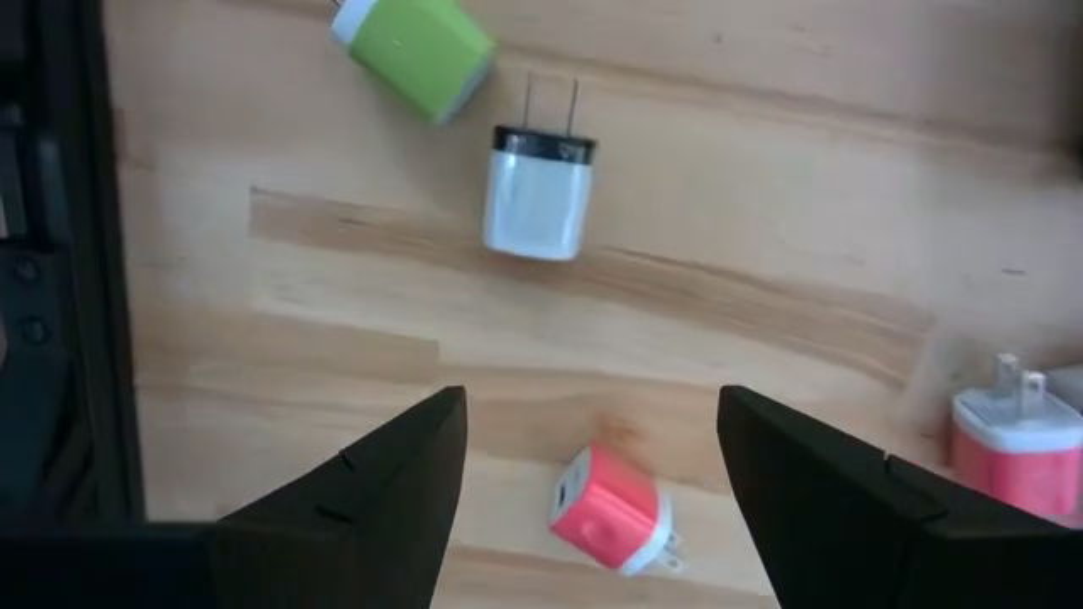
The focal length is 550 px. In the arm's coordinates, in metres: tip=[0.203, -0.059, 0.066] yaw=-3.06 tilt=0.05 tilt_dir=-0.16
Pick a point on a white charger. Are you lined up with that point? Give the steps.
White charger: at (538, 161)
Going straight down, the gripper lands at: (588, 287)
Error right in the picture ~ -0.015 m
Error up in the picture ~ 0.043 m
Picture right, in the arm's axes = (cos(yaw), sin(yaw)) = (cos(-3.06), sin(-3.06)) = (-0.997, -0.082)
Picture up, in the arm's axes = (-sin(yaw), cos(yaw)) = (0.082, -0.997)
Move = error right * picture right + error up * picture up = -0.015 * (-0.997, -0.082) + 0.043 * (0.082, -0.997) = (0.018, -0.042) m
Goal = tip + move = (0.203, -0.059) + (0.018, -0.042) = (0.221, -0.101) m
Length of the move = sqrt(0.018**2 + (-0.042)**2) = 0.046 m
Lined up (within 0.02 m)? 0.046 >= 0.02, so no
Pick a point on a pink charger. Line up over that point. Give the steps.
Pink charger: at (1017, 428)
Going straight down, the gripper lands at: (588, 287)
Error right in the picture ~ 0.133 m
Error up in the picture ~ -0.037 m
Picture right, in the arm's axes = (cos(yaw), sin(yaw)) = (cos(-3.06), sin(-3.06)) = (-0.997, -0.082)
Picture up, in the arm's axes = (-sin(yaw), cos(yaw)) = (0.082, -0.997)
Move = error right * picture right + error up * picture up = 0.133 * (-0.997, -0.082) + (-0.037) * (0.082, -0.997) = (-0.136, 0.026) m
Goal = tip + move = (0.203, -0.059) + (-0.136, 0.026) = (0.067, -0.033) m
Length of the move = sqrt((-0.136)**2 + 0.026**2) = 0.138 m
Already lined up (within 0.02 m)? 0.138 >= 0.02, so no
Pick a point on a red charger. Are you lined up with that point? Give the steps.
Red charger: at (611, 516)
Going straight down, the gripper lands at: (588, 287)
Error right in the picture ~ 0.008 m
Error up in the picture ~ -0.070 m
Picture right, in the arm's axes = (cos(yaw), sin(yaw)) = (cos(-3.06), sin(-3.06)) = (-0.997, -0.082)
Picture up, in the arm's axes = (-sin(yaw), cos(yaw)) = (0.082, -0.997)
Move = error right * picture right + error up * picture up = 0.008 * (-0.997, -0.082) + (-0.070) * (0.082, -0.997) = (-0.014, 0.069) m
Goal = tip + move = (0.203, -0.059) + (-0.014, 0.069) = (0.189, 0.010) m
Length of the move = sqrt((-0.014)**2 + 0.069**2) = 0.070 m
Lined up (within 0.02 m)? 0.070 >= 0.02, so no
